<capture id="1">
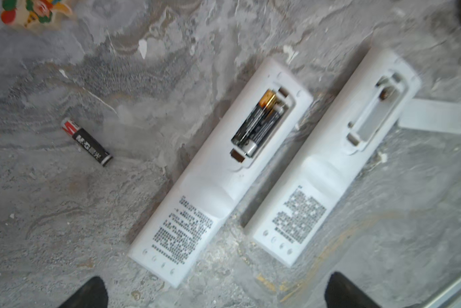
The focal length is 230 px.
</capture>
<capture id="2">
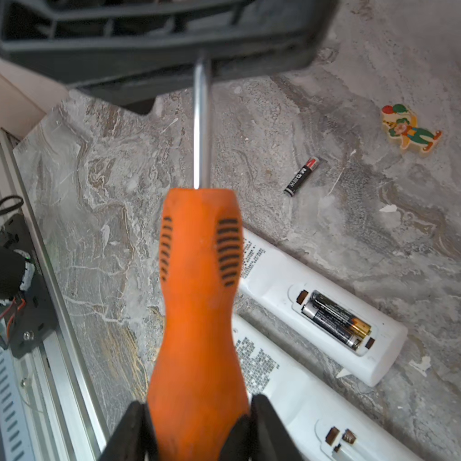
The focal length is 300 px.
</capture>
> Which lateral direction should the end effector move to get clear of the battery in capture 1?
Right
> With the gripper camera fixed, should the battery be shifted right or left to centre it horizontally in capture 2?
Left
